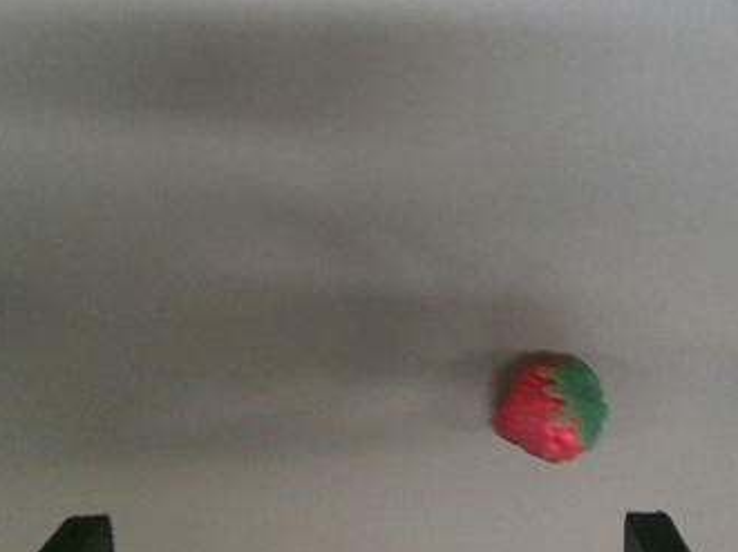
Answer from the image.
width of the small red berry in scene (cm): 3.5
